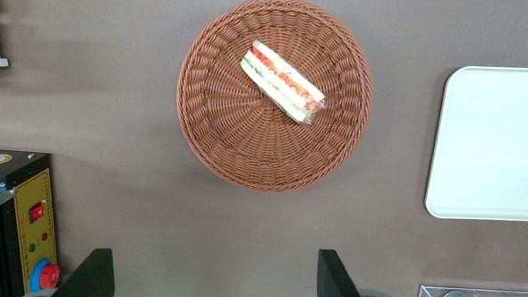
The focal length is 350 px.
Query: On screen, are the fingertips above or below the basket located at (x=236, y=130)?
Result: Below
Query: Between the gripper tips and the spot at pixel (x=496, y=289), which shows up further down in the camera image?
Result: The spot at pixel (x=496, y=289)
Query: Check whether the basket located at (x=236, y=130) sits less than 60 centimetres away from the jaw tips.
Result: Yes
